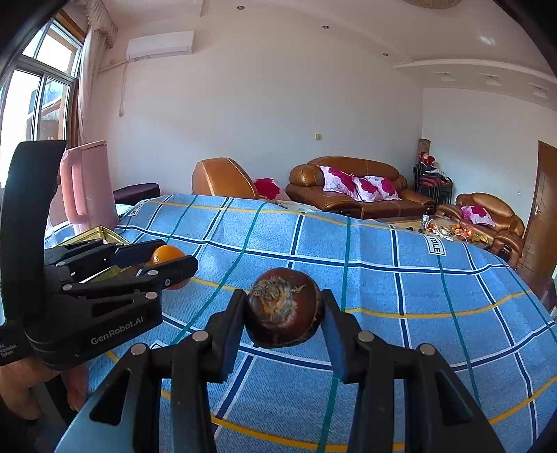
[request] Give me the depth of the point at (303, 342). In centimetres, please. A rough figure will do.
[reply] 10 centimetres
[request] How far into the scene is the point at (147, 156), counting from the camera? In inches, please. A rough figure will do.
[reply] 77 inches
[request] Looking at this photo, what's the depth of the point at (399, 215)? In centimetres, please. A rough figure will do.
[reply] 233 centimetres
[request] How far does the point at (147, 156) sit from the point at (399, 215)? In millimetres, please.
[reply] 3065 millimetres
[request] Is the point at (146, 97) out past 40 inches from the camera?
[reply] yes
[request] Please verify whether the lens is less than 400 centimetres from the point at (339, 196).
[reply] yes
